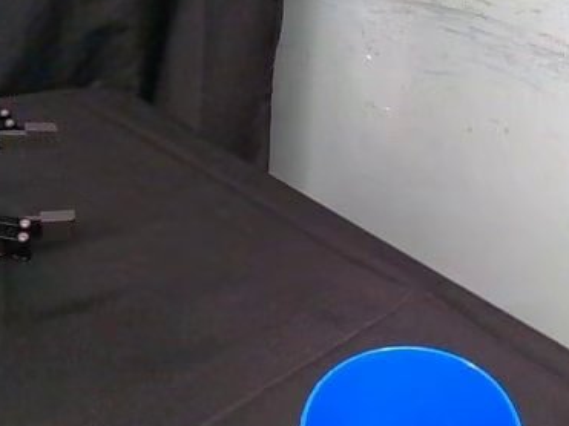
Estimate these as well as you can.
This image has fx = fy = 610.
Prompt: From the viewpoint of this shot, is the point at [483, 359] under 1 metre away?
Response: yes

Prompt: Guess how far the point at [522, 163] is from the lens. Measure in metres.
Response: 0.708 metres

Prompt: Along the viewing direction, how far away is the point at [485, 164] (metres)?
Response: 0.751 metres

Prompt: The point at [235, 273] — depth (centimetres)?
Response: 50.5 centimetres

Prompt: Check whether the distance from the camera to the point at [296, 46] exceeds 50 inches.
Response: no

